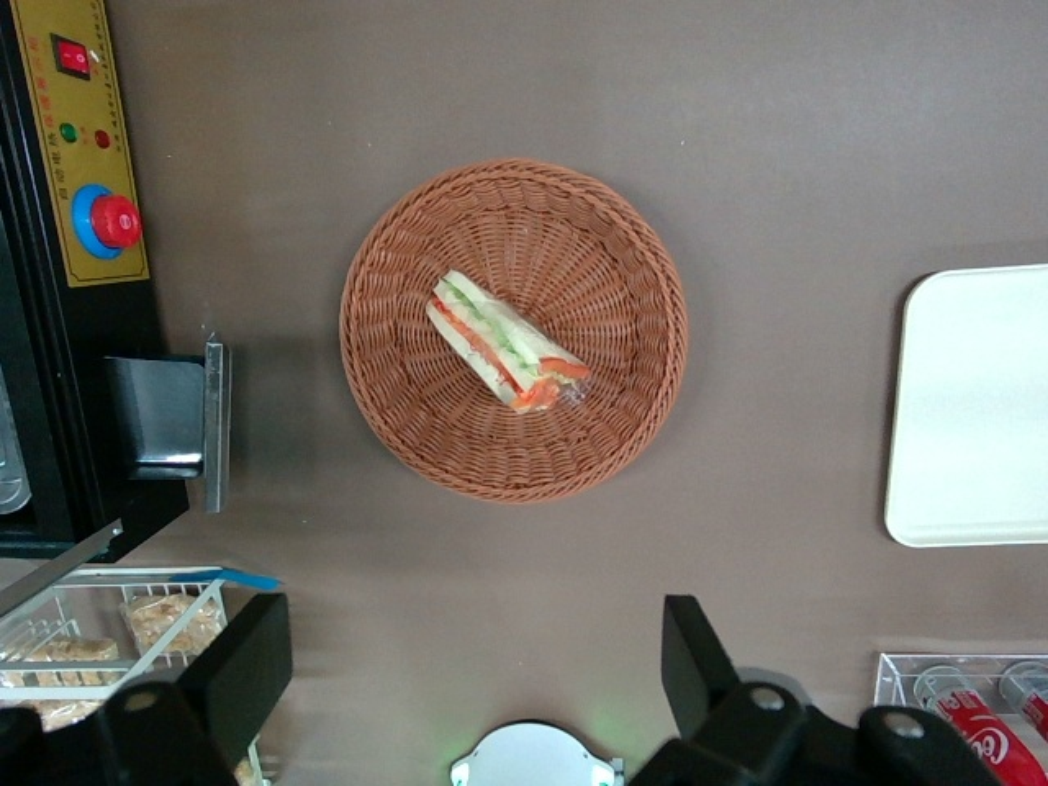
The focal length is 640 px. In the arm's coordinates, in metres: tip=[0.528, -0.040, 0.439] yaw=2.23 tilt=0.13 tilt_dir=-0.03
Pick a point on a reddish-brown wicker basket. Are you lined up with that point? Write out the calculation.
Reddish-brown wicker basket: pixel (541, 233)
Where the gripper would land: (546, 356)
Error right in the image ≈ -0.010 m
Error up in the image ≈ 0.089 m
Image right, in the arm's axes = (cos(yaw), sin(yaw)) = (cos(2.23), sin(2.23)) = (-0.612, 0.790)
Image up, in the arm's axes = (-sin(yaw), cos(yaw)) = (-0.790, -0.612)
Move = error right * image right + error up * image up = -0.010 * (-0.612, 0.790) + 0.089 * (-0.790, -0.612) = (-0.064, -0.062) m
Goal = tip + move = (0.528, -0.040) + (-0.064, -0.062) = (0.464, -0.102) m
Distance to move = sqrt((-0.064)^2 + (-0.062)^2) = 0.089 m
Lined up (within 0.02 m)? 0.089 >= 0.02, so no
